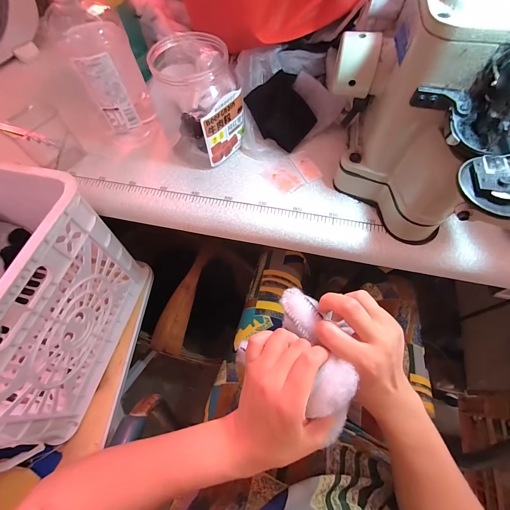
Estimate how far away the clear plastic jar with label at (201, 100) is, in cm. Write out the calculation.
Edges: (175, 34), (219, 164)
Physical size ≈ 19.7 cm
Size in pixels = √((219 − 175)² + (164 − 34)²) = 137 px
Focal length ≈ 270 px
Depth = focal length × physical size ÷ size in pixels = 270 × 19.7 ÷ 137 = 38.8 cm
